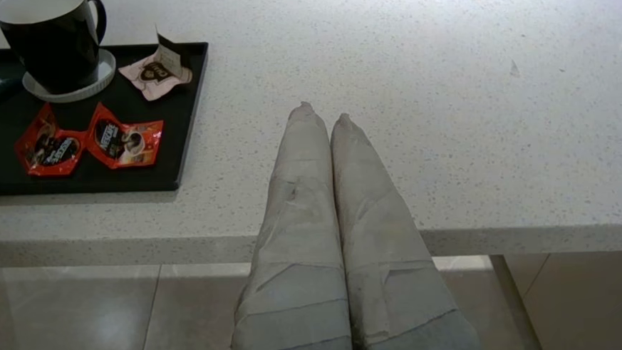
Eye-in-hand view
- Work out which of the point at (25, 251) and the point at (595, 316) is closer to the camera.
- The point at (25, 251)
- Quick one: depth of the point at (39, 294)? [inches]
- 48.0 inches
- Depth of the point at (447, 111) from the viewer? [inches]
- 18.4 inches
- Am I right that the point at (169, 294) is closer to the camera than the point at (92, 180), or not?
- No
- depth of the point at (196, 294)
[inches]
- 48.6 inches
